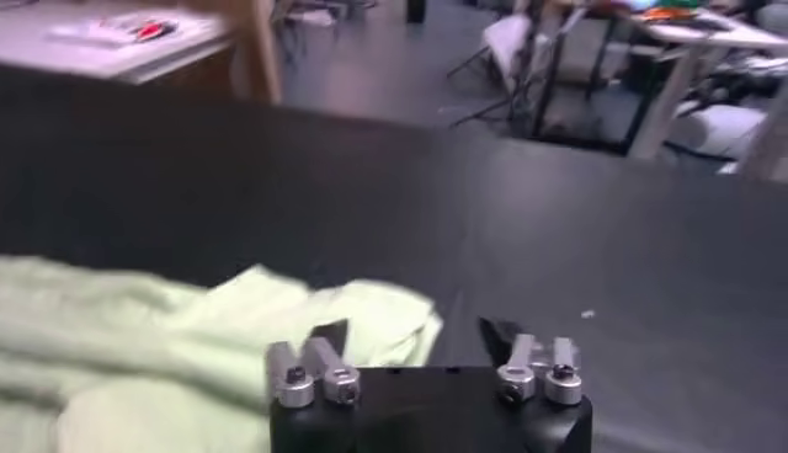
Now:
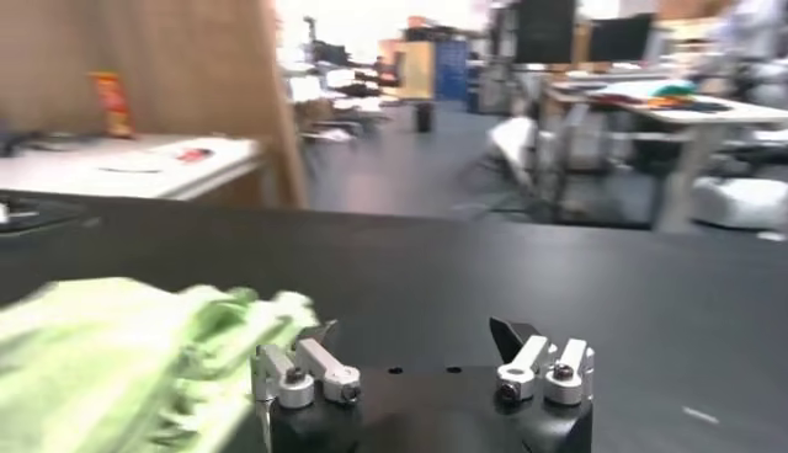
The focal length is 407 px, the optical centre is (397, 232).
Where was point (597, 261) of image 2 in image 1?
[553, 180]
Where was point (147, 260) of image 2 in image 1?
[108, 145]
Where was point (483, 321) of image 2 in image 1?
[435, 228]
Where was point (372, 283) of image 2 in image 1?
[335, 185]
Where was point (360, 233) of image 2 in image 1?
[328, 133]
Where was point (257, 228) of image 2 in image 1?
[224, 119]
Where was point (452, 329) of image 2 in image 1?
[405, 233]
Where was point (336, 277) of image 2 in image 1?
[301, 176]
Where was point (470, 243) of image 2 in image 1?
[436, 152]
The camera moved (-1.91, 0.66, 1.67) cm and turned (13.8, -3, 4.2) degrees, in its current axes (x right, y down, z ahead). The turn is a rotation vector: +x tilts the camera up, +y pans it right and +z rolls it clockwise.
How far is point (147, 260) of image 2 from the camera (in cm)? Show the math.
Match in image 1: (108, 145)
Lens distortion: small
Corrected for the turn = (108, 145) rotated by (-13.8, 3, -4.2) degrees = (141, 265)
Disparity in x = 141 - 147 = -6 px, too small to triangulate
Depth by eye ≈ 52.6 cm
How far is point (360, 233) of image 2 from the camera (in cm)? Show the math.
Match in image 1: (328, 133)
Lens distortion: small
Corrected for the turn = (328, 133) rotated by (-13.8, 3, -4.2) degrees = (348, 238)
Disparity in x = 348 - 360 = -12 px
Pixels from centre = 348 - 397 = -49 px
Depth = (focal length * move right - pixels from centre * move ahead) / disparity = (407 * (-1.91) - (-49) * 1.67) / (-12) = (-777.37 - (-81.83)) / (-12) = -695.54 / (-12) = 58.0 cm
